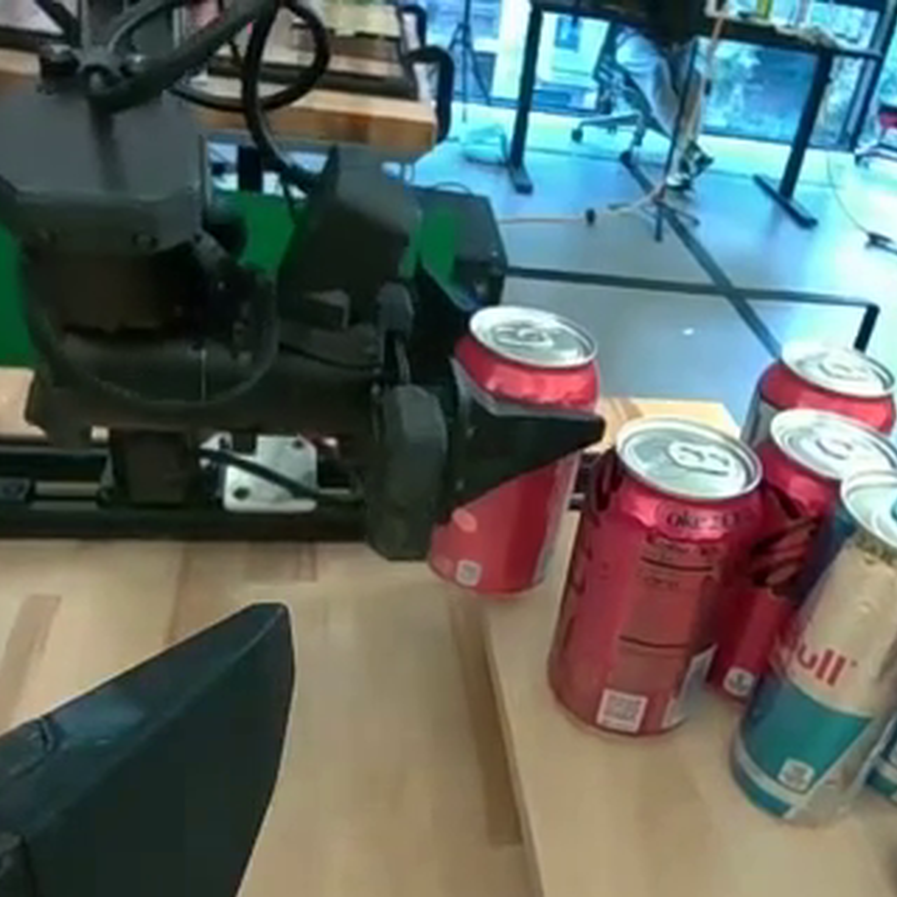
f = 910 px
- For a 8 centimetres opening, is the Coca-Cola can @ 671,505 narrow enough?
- Yes
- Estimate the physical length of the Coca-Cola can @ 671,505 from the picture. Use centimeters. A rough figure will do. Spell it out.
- Thirteen centimetres
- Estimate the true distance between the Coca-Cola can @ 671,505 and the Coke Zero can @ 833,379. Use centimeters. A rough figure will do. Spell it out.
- Fourteen centimetres
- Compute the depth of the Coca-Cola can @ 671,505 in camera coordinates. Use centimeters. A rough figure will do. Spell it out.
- Thirty-one centimetres
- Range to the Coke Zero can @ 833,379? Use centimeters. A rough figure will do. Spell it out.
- Forty centimetres
